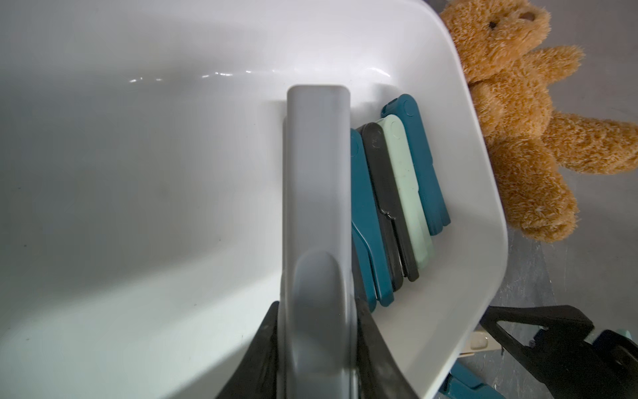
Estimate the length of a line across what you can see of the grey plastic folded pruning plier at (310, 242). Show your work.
Physical size ≈ 2.1 cm
Edge pixels: (282, 243), (350, 241)
Size in the image = √((350 - 282)² + (243 - 241)²) = 68 px
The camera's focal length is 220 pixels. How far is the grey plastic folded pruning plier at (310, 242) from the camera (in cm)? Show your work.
Distance = focal length × physical size / size in the image = 220 × 2.1 / 68 = 6.8 cm
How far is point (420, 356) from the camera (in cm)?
14.9
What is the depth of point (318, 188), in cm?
7.1
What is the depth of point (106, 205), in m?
0.116
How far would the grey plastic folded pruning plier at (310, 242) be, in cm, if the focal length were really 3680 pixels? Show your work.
Distance = focal length × physical size / size in the image = 3680 × 2.1 / 68 = 113.6 cm
